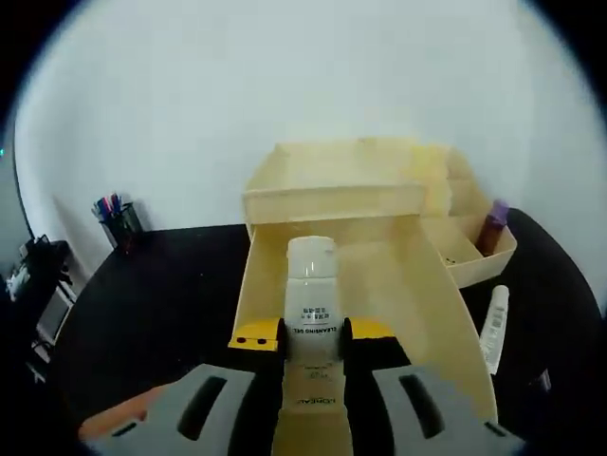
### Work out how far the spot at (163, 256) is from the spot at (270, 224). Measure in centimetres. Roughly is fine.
29 centimetres

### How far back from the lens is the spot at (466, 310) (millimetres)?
77 millimetres

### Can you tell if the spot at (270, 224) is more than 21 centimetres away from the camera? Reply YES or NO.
NO

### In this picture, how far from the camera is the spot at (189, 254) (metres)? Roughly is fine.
0.31 metres

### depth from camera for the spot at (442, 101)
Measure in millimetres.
250 millimetres

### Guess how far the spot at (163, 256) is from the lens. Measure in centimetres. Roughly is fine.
30 centimetres

